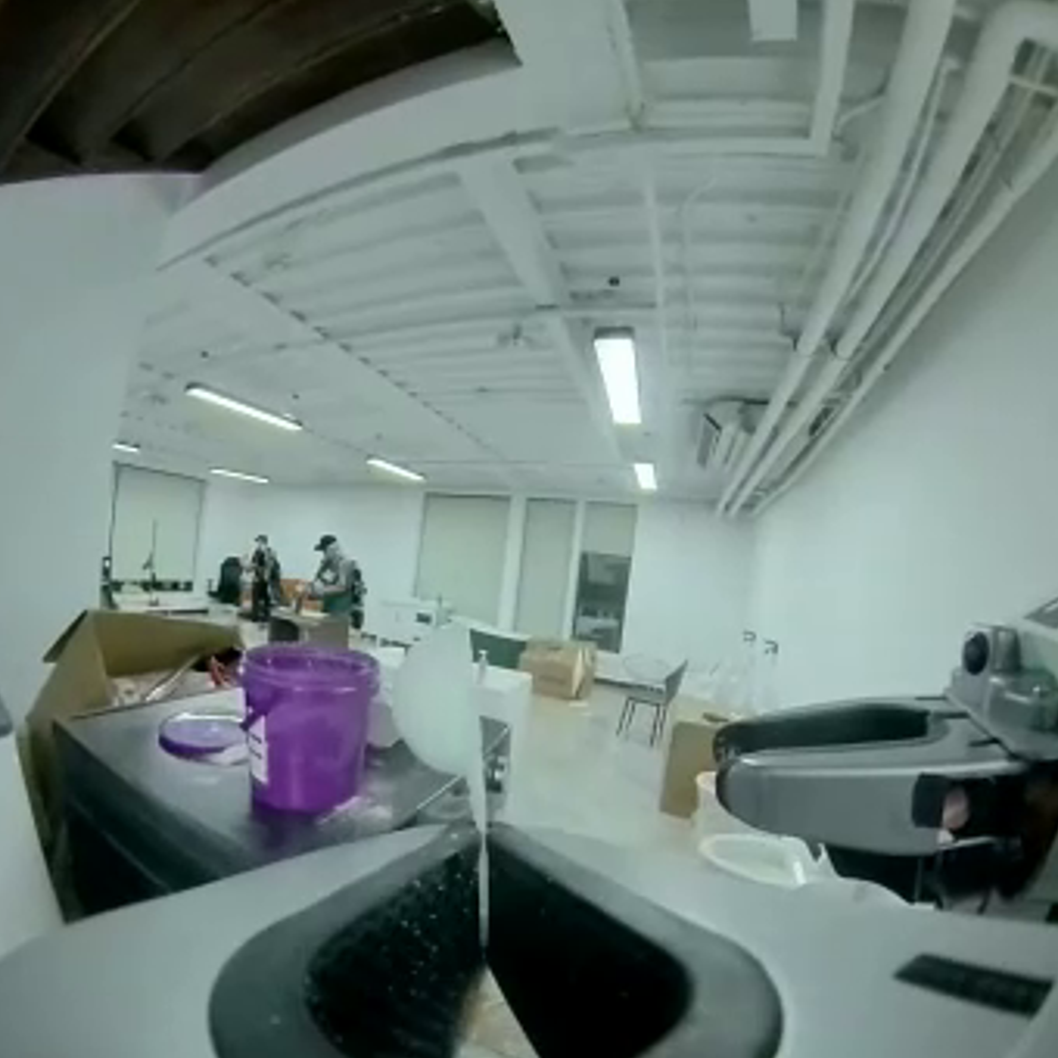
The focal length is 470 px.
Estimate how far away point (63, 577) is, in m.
1.282
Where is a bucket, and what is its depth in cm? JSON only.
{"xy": [303, 692], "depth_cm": 47.2}
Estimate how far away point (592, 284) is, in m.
2.067
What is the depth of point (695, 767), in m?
2.668
